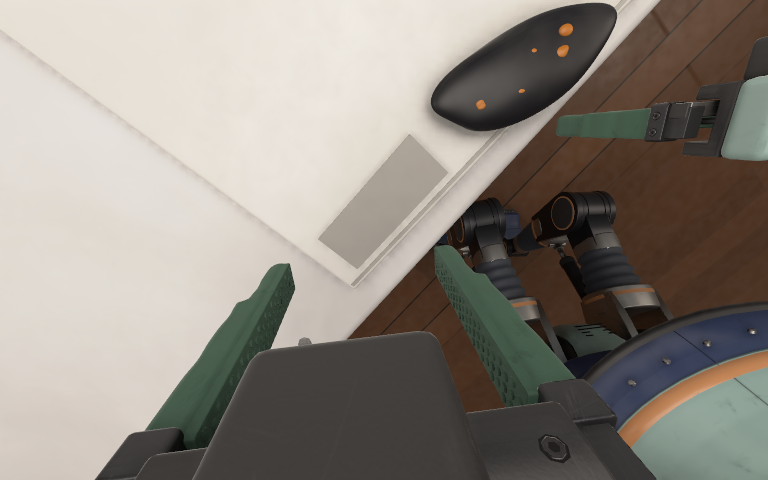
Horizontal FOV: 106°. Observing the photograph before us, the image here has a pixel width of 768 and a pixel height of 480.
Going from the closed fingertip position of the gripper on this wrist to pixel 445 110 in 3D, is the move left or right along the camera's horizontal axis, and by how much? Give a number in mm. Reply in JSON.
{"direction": "right", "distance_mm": 76}

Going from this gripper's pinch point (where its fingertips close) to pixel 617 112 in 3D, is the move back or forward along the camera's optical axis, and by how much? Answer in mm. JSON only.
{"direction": "forward", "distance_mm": 40}

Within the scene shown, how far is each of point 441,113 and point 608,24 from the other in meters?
0.18

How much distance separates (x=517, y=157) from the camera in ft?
3.64

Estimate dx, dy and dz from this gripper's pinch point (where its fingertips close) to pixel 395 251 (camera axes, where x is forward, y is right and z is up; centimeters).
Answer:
(23.5, 2.7, 0.0)

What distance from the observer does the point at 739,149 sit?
153 mm

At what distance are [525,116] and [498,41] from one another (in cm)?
7.9

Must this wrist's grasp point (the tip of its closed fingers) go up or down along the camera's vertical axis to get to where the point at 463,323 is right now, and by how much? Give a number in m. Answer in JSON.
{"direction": "down", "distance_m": 0.019}

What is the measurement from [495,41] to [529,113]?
0.08m

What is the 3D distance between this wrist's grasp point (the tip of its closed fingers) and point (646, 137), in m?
0.20

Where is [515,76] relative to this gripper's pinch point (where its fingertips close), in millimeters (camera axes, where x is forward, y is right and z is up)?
(126, 143, 180)

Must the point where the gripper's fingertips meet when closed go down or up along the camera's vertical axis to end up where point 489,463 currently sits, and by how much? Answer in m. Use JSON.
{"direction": "down", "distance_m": 0.022}

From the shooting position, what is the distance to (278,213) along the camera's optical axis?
0.36 metres

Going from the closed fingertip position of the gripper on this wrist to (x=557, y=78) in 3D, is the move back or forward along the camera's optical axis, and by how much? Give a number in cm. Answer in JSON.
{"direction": "forward", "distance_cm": 12.9}

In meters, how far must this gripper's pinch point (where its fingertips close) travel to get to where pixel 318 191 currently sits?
0.21

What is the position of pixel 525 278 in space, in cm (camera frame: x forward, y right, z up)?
(129.9, 62.9, -17.1)

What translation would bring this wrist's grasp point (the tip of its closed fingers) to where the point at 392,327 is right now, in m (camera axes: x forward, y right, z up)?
(1.171, 0.050, -0.384)

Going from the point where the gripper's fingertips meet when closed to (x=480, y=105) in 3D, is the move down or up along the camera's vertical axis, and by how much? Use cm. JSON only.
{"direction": "up", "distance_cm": 15.5}

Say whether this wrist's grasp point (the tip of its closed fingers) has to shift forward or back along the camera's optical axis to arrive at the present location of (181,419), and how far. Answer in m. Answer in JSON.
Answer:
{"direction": "back", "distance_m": 0.094}

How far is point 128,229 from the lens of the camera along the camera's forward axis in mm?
365
